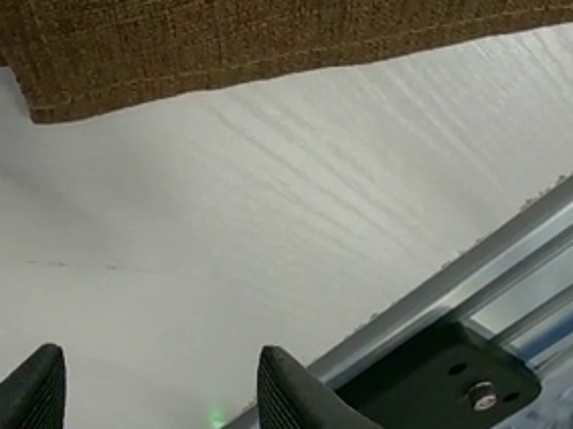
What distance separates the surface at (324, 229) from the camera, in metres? 0.205m
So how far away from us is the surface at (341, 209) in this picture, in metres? 0.201m
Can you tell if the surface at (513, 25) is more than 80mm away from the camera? yes
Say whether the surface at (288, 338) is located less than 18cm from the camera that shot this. no
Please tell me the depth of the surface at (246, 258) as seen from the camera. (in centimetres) 20.2cm
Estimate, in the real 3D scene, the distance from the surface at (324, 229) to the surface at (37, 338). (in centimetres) 7.9cm
